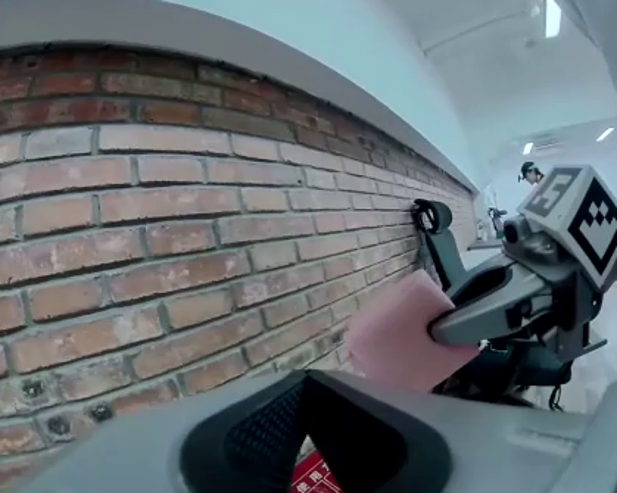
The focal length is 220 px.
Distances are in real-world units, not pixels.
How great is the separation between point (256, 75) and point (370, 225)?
1.772 ft

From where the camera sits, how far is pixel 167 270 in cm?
30.4

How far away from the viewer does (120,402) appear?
215mm

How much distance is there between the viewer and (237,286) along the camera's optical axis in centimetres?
38.2

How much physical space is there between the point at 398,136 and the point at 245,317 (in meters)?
0.929

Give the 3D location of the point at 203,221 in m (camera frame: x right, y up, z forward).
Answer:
(-0.178, 0.045, 0.356)

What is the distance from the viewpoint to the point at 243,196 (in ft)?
1.369

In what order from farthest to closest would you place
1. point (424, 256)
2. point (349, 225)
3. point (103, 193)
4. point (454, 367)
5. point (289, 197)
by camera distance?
point (424, 256) > point (349, 225) > point (289, 197) > point (103, 193) > point (454, 367)

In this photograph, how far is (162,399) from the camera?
25.7 centimetres

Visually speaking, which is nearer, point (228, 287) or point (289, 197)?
point (228, 287)

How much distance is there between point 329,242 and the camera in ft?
1.858

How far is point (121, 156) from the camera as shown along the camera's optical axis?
0.891 feet

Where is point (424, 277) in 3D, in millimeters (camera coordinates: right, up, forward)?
(99, -25, 176)

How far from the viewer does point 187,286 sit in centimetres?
32.2

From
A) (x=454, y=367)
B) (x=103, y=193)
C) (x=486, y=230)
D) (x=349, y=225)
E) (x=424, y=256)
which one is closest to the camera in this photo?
(x=454, y=367)

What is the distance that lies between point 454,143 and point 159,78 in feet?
6.539

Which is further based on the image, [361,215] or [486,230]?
[486,230]

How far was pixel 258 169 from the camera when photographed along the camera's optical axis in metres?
0.448

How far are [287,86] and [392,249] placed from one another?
63.6 cm

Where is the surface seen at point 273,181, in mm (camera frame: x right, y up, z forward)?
(-76, 141, 470)

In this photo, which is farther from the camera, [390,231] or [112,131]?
[390,231]

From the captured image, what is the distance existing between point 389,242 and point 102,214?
31.82 inches

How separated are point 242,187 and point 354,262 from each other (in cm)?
37.0
